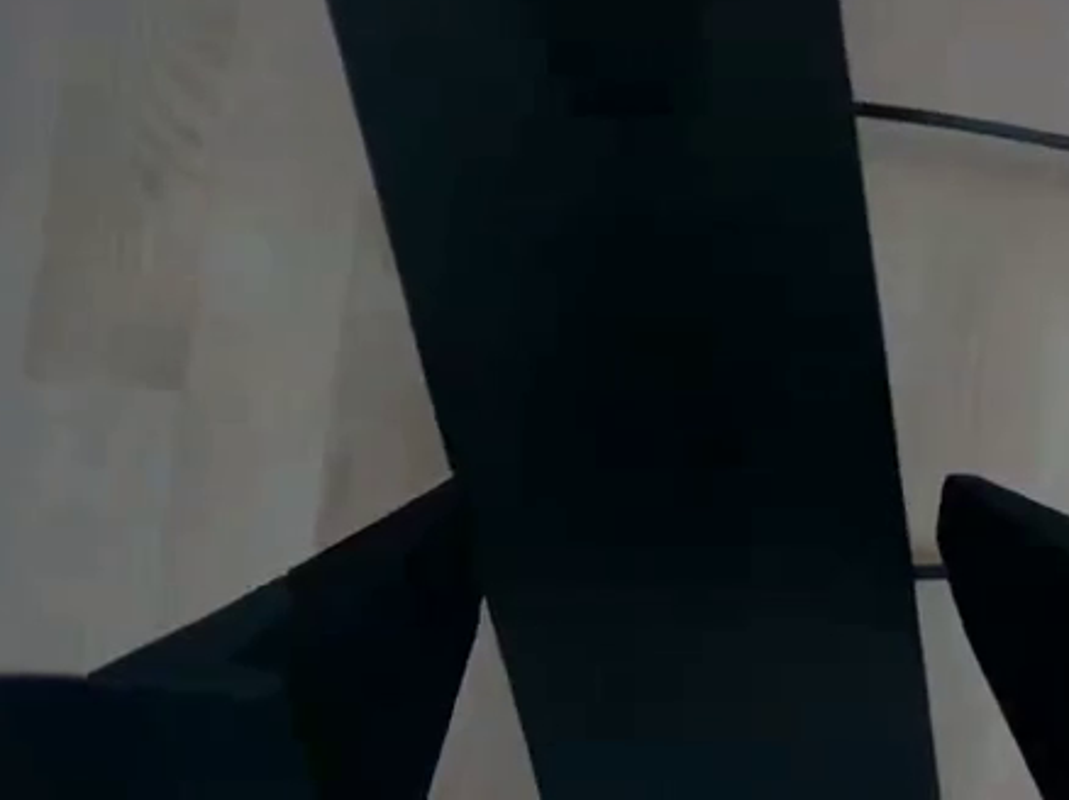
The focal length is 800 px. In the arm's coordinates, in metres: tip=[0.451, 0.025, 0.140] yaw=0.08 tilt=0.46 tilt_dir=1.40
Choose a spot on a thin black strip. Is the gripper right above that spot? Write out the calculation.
Thin black strip: at (882, 113)
Spot straight below the gripper: (716, 497)
Error right in the picture ≈ 0.085 m
Error up in the picture ≈ 0.114 m
Picture right, in the arm's axes = (cos(yaw), sin(yaw)) = (cos(0.08), sin(0.08)) = (0.997, 0.080)
Picture up, in the arm's axes = (-sin(yaw), cos(yaw)) = (-0.080, 0.997)
Move = error right × picture right + error up × picture up = 0.085 × (0.997, 0.080) + 0.114 × (-0.080, 0.997) = (0.076, 0.120) m
Goal = tip + move = (0.451, 0.025) + (0.076, 0.120) = (0.527, 0.145) m
Distance to move = √(0.076² + 0.120²) = 0.142 m
Lined up (within 0.02 m)? 0.142 ≥ 0.02, so no
